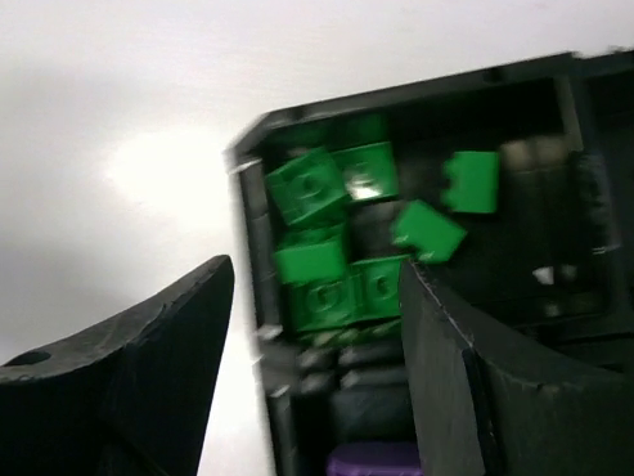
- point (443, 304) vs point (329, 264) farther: point (329, 264)
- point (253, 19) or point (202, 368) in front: point (202, 368)
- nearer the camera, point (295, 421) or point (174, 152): point (295, 421)
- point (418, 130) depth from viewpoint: 26.9 cm
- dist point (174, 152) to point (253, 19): 10.0 cm
